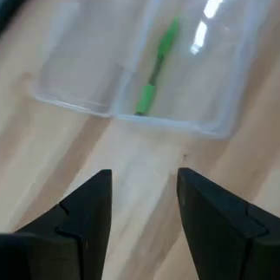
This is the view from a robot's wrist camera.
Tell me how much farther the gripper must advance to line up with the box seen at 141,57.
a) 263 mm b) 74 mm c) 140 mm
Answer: a
